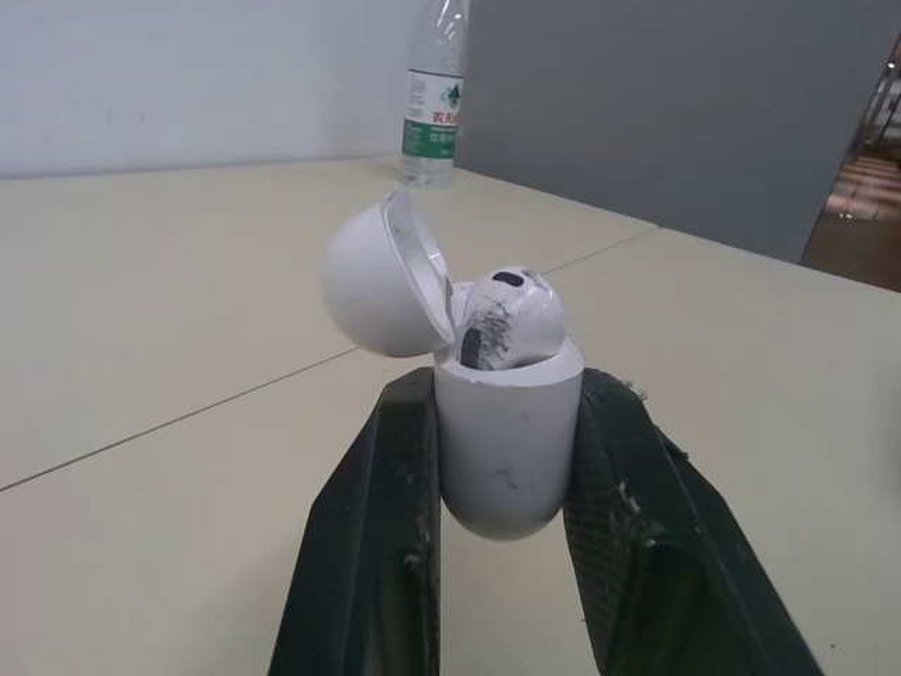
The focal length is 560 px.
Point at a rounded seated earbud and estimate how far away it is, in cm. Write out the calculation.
Position in the image: (511, 327)
Opposite edges: (462, 318), (563, 318)
Apparent size = 563 - 462 = 101 px
Real size ~ 1.3 cm
Depth = focal length * real size / apparent size = 560 * 1.3 / 101 = 7.2 cm
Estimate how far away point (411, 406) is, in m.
0.073
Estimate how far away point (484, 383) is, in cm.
6.9
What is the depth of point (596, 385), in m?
0.078
